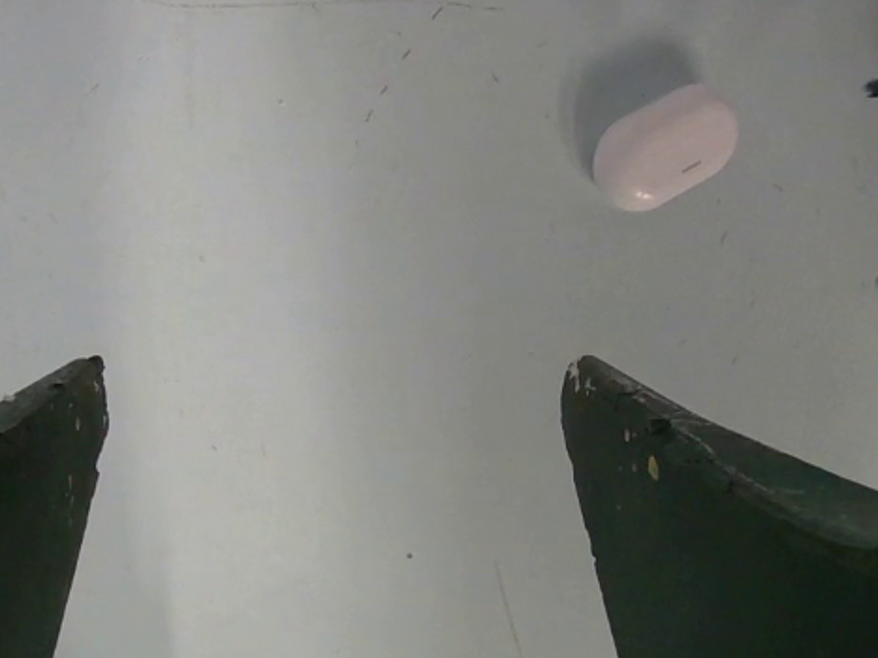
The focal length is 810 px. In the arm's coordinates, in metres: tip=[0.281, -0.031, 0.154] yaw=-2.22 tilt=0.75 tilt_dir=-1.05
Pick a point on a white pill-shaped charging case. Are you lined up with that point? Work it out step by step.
White pill-shaped charging case: pixel (668, 145)
Going straight down, the gripper lands at: (192, 255)
Offset right in the image ≈ 0.188 m
Offset up in the image ≈ 0.036 m
Image right, in the arm's axes = (cos(yaw), sin(yaw)) = (cos(-2.22), sin(-2.22)) = (-0.605, -0.797)
Image up, in the arm's axes = (-sin(yaw), cos(yaw)) = (0.797, -0.605)
Move = offset right * image right + offset up * image up = 0.188 * (-0.605, -0.797) + 0.036 * (0.797, -0.605) = (-0.085, -0.172) m
Target = tip + move = (0.281, -0.031) + (-0.085, -0.172) = (0.196, -0.203) m
Length of the move = sqrt((-0.085)^2 + (-0.172)^2) = 0.192 m
Lined up (within 0.02 m)? 0.192 >= 0.02, so no
